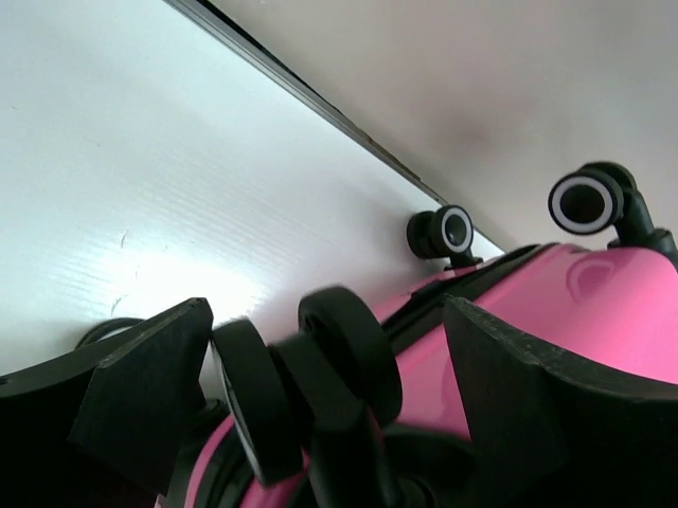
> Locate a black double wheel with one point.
(x=317, y=365)
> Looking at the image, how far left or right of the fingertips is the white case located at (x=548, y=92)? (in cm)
The camera can't see the white case from here.
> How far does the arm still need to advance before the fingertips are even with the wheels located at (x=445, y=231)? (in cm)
19.8 centimeters
